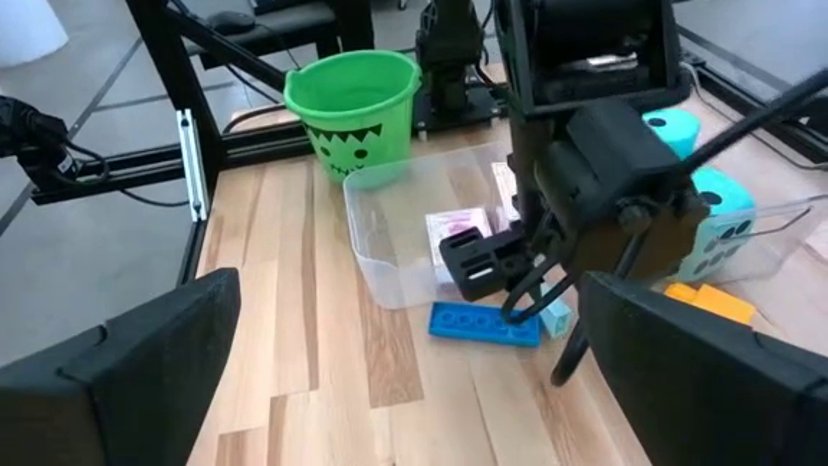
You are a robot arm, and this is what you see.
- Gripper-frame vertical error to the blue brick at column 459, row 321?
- 19.5 cm down.
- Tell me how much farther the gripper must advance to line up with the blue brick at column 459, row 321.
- About 27.3 cm.
